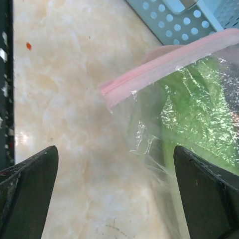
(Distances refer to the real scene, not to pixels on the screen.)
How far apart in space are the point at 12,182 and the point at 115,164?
0.515 ft

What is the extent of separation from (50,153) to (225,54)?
0.180 meters

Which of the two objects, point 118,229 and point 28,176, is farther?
point 118,229

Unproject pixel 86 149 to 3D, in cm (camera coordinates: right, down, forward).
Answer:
(-3.4, 3.1, 22.3)

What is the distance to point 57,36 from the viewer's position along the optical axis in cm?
22.7

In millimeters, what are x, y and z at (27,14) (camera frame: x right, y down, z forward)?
(-92, -106, 216)

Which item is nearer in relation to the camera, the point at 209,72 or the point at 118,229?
the point at 209,72

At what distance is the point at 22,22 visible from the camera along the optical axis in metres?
0.212

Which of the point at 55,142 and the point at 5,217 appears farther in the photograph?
the point at 55,142

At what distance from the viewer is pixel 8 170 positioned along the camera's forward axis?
3.91 inches

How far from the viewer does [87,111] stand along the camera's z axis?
0.230 meters

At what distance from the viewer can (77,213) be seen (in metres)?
0.209

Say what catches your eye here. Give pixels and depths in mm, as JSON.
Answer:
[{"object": "stiffer pink zipper", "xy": [169, 57], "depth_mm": 173}]

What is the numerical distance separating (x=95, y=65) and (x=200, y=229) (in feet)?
0.632

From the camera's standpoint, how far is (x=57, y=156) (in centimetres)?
14.7

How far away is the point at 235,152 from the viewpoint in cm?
19.8

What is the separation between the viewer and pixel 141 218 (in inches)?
9.46
